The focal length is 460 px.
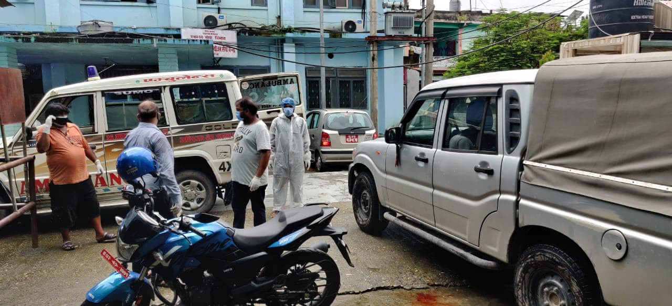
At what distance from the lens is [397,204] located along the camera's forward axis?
5016 millimetres

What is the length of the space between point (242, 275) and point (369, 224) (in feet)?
8.68

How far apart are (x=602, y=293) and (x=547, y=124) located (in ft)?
3.63

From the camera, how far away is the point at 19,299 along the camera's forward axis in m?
4.07

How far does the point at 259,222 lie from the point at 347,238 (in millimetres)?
1104

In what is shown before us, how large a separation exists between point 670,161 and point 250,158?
374 cm

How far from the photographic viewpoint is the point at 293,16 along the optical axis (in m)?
16.4

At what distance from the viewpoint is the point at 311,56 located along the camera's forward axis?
56.4ft

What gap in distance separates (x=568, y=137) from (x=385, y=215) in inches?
102

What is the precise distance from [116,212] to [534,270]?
6087mm

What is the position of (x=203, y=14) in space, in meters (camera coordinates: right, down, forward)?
(-4.49, -4.68, 15.70)

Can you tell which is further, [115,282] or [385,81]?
[385,81]

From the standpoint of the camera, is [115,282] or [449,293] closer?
[115,282]

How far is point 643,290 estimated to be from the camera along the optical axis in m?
2.45

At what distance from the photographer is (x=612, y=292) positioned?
2613 millimetres

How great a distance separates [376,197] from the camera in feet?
18.1

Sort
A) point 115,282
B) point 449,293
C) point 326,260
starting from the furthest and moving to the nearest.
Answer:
point 449,293
point 326,260
point 115,282

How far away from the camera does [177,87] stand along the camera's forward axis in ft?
20.9

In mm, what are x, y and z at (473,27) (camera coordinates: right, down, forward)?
(7569, -6891, 25438)

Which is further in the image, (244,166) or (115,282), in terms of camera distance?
(244,166)

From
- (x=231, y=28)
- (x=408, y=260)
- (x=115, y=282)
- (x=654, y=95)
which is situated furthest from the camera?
(x=231, y=28)

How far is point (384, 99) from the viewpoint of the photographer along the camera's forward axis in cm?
1792

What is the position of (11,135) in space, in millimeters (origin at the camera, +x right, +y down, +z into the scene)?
(-7750, -426, 11055)
